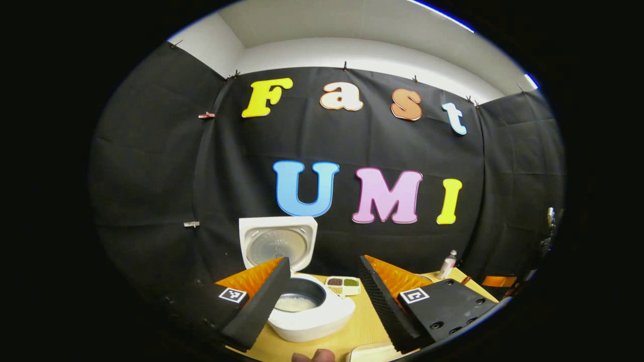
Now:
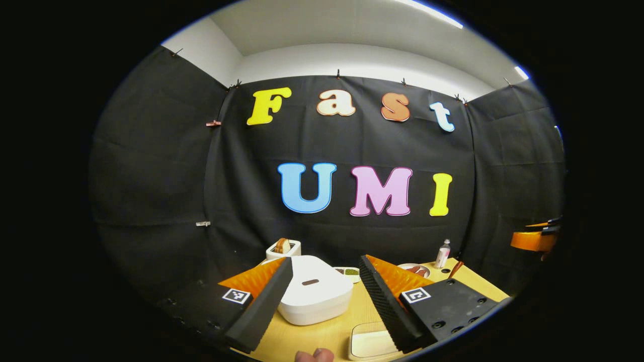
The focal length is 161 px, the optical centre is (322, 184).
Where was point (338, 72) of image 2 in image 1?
[345, 64]
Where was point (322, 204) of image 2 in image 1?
[322, 208]
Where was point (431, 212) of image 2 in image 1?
[439, 220]
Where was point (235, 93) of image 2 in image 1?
[232, 84]
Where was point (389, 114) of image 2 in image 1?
[400, 112]
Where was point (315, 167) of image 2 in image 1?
[315, 166]
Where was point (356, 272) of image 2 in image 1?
[355, 282]
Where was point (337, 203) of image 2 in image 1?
[339, 207]
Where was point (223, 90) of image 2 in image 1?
[220, 80]
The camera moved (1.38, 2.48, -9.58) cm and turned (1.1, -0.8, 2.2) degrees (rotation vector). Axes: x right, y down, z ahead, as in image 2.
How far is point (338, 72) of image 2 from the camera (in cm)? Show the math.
Match in image 1: (345, 64)
Lens distortion: too large to triangulate
Estimated depth ≈ 90.6 cm
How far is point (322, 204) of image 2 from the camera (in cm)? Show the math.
Match in image 1: (322, 208)
Lens distortion: small
Without the rotation = (322, 208) rotated by (-1.1, 0.8, -2.2) degrees = (325, 211)
Shift in y = 211 - 204 = 7 px, too small to triangulate
Estimated depth ≈ 87.2 cm
